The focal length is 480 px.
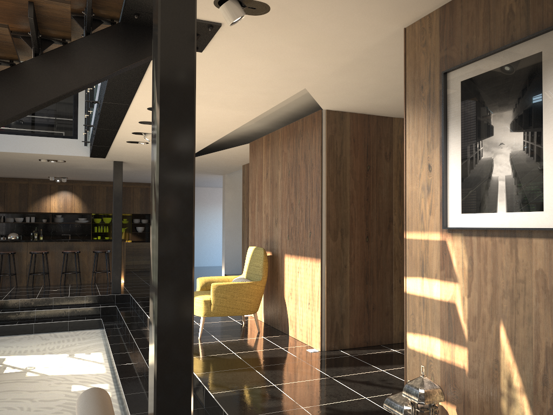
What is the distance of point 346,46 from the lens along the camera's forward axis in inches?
137

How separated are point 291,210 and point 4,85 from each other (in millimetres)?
3769

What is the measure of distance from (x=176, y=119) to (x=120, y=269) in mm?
8155

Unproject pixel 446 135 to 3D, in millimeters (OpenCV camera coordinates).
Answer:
(976, -452, 2752)

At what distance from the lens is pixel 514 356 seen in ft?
7.66

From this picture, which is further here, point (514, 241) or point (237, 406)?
point (237, 406)

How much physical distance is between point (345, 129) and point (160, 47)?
3.53 metres

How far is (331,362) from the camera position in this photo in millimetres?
4861

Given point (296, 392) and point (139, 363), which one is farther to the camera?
point (139, 363)

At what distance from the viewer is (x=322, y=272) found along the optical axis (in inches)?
210

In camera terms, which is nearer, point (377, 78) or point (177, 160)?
point (177, 160)

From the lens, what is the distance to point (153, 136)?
7.51 ft

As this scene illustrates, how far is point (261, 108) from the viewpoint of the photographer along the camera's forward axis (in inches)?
211

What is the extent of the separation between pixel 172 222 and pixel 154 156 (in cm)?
33

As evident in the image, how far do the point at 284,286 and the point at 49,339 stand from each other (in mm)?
4530

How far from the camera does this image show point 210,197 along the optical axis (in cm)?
1643

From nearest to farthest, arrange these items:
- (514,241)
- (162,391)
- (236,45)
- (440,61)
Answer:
(162,391) < (514,241) < (440,61) < (236,45)

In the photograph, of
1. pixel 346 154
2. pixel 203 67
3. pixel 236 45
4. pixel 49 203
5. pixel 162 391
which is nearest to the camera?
pixel 162 391

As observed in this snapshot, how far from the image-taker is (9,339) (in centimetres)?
806

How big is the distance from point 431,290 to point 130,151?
22.4 feet

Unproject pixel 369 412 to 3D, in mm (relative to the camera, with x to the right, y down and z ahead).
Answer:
(692, 1478, 3577)

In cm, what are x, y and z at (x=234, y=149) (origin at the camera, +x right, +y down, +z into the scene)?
(-73, -111, 826)

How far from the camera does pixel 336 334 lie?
17.6 feet
